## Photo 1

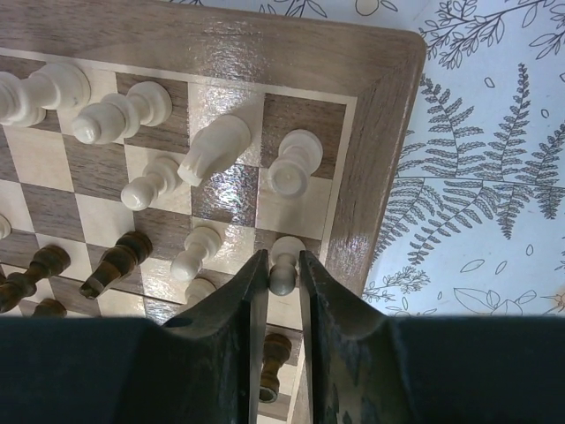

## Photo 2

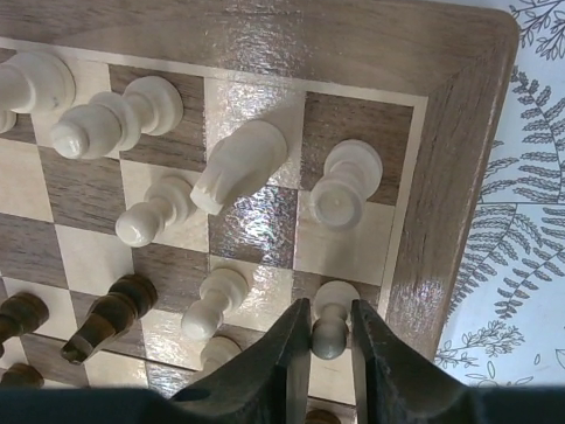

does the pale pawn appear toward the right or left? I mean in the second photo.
left

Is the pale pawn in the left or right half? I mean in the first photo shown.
left

